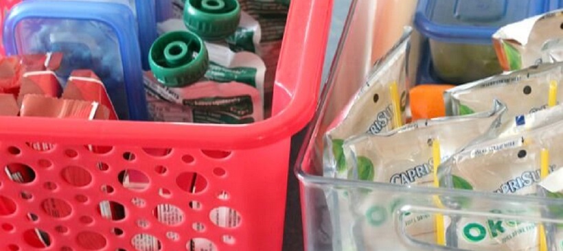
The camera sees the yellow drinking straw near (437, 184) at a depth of 79.7 cm.
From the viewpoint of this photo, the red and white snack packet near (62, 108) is 83.3 cm away.
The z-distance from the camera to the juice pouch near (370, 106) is 84.0 cm.
